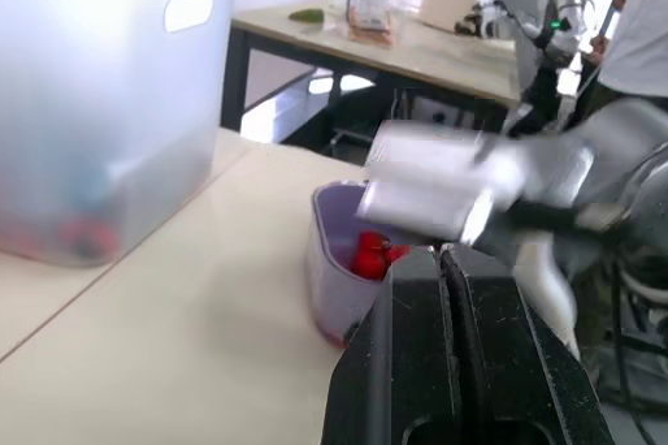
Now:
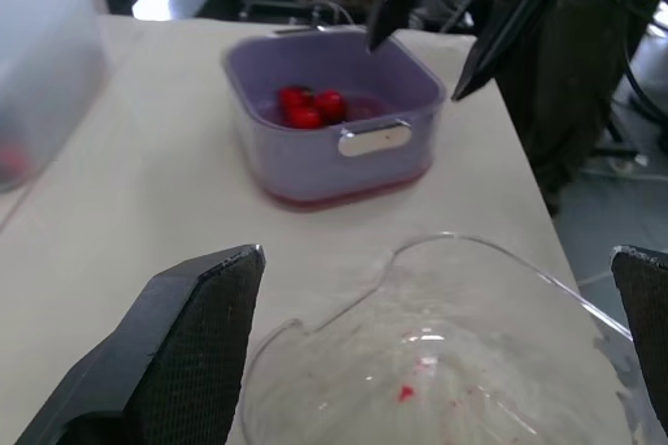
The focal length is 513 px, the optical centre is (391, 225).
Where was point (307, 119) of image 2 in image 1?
[374, 269]
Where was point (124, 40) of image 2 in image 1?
[230, 154]
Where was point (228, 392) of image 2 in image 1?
on the gripper
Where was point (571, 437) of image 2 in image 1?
out of view
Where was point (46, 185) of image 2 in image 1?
[123, 269]
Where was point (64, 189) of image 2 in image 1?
[138, 277]
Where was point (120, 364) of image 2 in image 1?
on the gripper
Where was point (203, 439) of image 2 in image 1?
on the gripper
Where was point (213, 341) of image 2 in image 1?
on the gripper
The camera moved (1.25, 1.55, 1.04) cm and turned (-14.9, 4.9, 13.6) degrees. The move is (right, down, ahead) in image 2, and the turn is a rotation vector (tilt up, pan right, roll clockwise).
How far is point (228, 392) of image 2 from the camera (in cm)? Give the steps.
In image 1: it moves with the camera, so can't triangulate
Depth by eye ≈ 8.0 cm
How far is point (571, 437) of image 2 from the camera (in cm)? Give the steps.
In image 1: out of view, so can't triangulate
Depth by eye ≈ 27.0 cm
